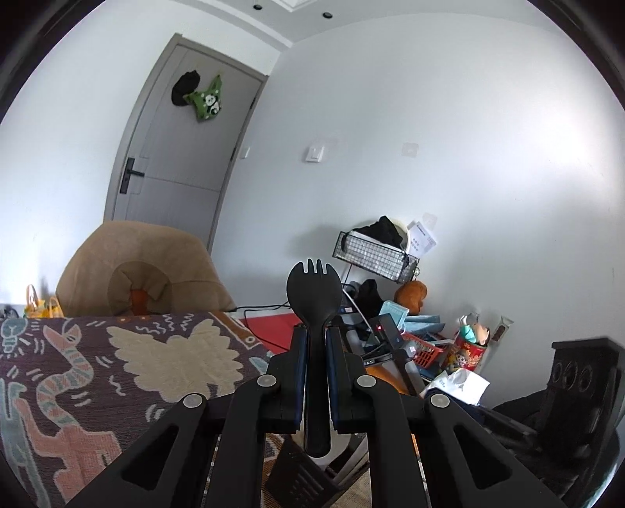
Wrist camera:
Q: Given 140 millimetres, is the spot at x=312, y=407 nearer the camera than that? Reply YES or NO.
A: YES
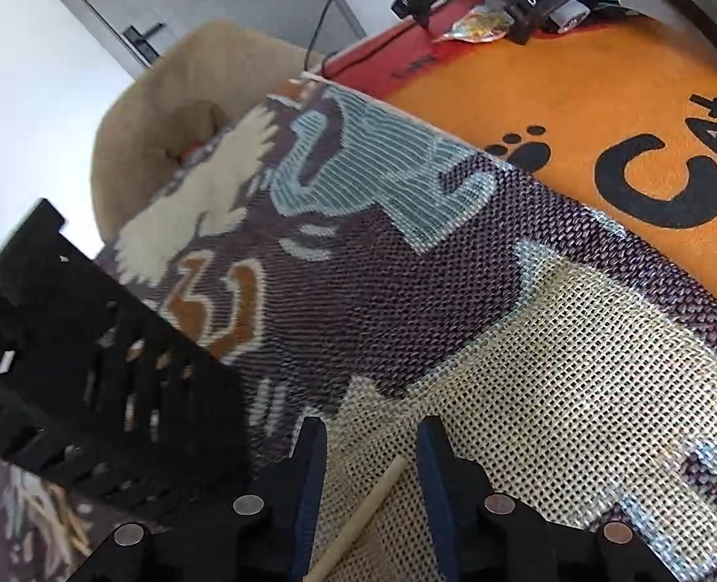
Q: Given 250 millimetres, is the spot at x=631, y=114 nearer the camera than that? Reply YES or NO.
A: YES
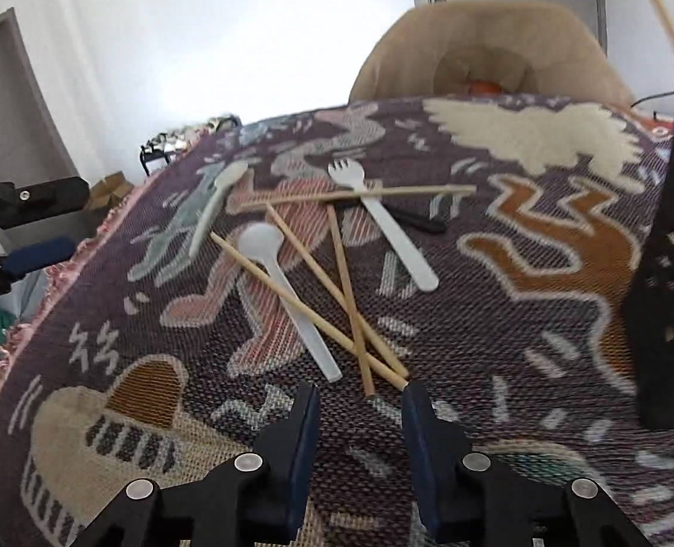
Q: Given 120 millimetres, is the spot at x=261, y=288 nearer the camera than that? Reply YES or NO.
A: NO
